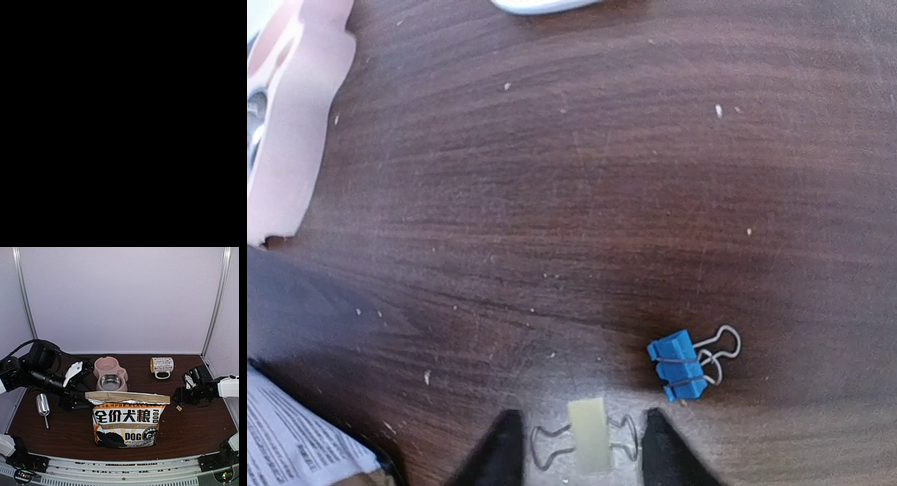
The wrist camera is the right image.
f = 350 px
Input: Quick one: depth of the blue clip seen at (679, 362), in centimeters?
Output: 12.1cm.
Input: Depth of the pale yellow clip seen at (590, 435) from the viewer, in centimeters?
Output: 13.7cm.
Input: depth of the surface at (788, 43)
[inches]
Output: 5.0in.
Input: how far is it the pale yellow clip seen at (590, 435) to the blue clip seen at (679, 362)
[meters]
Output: 0.055m.
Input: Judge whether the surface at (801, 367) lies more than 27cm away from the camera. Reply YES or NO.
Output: NO.
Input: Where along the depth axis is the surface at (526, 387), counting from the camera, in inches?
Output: 5.8in.
